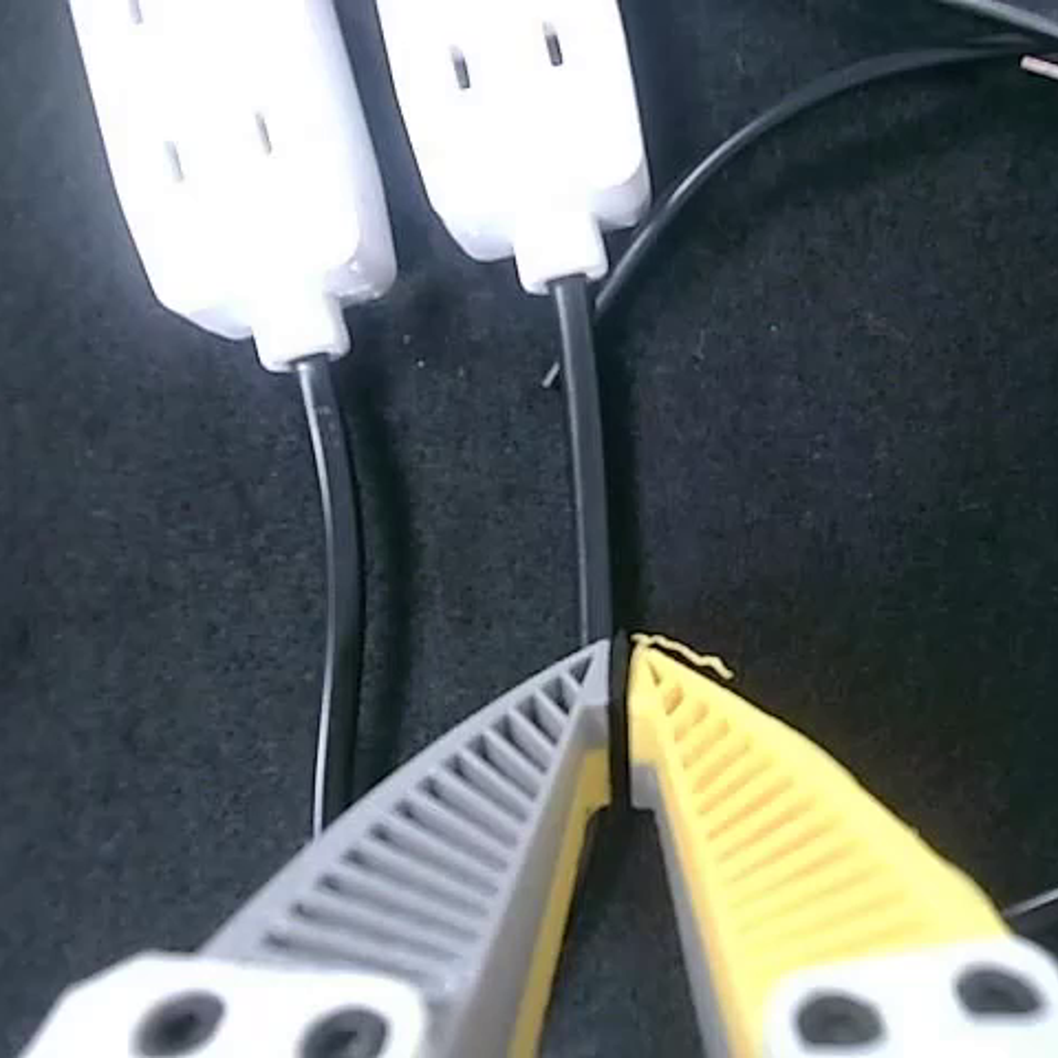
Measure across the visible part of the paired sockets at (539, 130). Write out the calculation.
Actual size ≈ 2.9 cm
Endpoints: (414, 156), (639, 111)
Size in the image = sqrt((639 - 414)^2 + (156 - 111)^2) = 229 px
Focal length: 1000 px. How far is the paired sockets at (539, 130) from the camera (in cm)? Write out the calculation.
Depth = focal length * actual size / size in the image = 1000 * 2.9 / 229 = 12.7 cm
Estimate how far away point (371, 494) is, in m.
0.140
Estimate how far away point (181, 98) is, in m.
0.127
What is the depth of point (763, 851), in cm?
9.2
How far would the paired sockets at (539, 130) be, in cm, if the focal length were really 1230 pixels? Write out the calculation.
Depth = focal length * actual size / size in the image = 1230 * 2.9 / 229 = 15.6 cm
